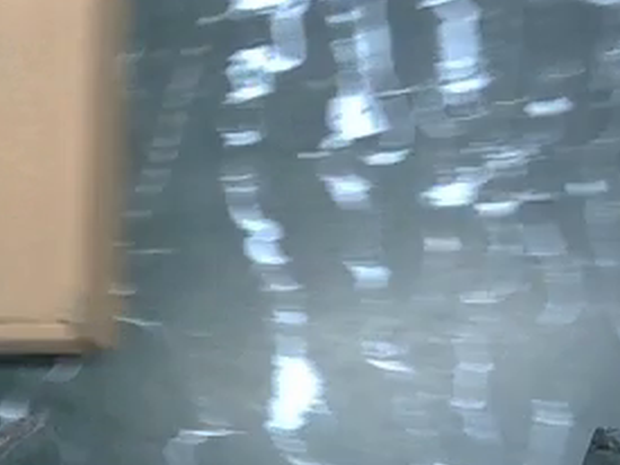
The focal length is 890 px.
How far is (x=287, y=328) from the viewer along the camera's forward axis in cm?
33.3

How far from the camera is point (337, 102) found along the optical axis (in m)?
0.36

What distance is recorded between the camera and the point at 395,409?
33.1cm

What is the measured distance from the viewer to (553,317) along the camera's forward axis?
1.142 feet

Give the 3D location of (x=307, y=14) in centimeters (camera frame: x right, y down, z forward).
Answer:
(-0.1, -8.6, 36.5)

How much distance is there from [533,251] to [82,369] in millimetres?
180

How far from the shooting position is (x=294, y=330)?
0.33m

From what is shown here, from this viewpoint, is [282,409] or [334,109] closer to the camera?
[282,409]

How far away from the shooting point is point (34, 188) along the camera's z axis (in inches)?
11.11

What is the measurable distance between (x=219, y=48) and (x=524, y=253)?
0.14 meters

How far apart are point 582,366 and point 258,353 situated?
12.9 centimetres

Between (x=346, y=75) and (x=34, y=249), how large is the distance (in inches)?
5.77

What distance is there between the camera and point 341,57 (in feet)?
1.19

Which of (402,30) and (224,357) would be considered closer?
(224,357)

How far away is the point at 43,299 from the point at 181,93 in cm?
11.1

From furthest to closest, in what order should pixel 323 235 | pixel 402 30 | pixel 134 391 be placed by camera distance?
pixel 402 30 → pixel 323 235 → pixel 134 391

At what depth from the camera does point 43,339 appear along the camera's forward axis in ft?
0.90

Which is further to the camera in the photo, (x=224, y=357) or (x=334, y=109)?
(x=334, y=109)

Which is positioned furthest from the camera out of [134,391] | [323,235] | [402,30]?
[402,30]

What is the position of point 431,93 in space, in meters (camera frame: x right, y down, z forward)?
(0.049, -0.055, 0.364)

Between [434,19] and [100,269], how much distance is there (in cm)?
17.2

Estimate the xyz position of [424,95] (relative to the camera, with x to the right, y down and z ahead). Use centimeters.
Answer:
(4.6, -5.4, 36.3)

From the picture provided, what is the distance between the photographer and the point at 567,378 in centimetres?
34.3
